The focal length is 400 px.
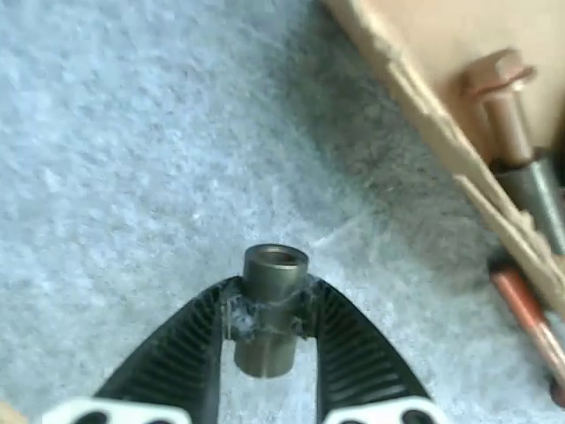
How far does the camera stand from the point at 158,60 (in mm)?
127

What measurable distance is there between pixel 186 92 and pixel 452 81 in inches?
3.37

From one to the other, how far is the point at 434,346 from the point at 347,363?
3.49 inches

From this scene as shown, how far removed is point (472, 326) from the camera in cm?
15.9

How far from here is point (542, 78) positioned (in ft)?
0.415

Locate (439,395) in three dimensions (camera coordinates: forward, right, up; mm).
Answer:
(170, 62, -78)

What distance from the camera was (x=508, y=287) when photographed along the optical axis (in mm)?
145

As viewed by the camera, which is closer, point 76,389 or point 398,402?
point 398,402

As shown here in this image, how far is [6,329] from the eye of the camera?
0.534 ft

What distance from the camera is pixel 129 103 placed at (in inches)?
5.20

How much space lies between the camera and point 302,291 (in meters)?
0.109

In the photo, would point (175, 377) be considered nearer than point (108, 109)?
Yes

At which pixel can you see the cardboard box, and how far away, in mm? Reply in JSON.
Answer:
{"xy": [416, 97], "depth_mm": 84}

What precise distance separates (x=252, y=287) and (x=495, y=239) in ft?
0.313

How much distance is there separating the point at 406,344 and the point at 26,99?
16.5 centimetres

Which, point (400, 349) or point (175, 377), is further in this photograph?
point (400, 349)

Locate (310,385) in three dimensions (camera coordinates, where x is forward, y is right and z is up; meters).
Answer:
(0.170, 0.007, -0.074)

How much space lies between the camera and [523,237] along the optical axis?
95 mm
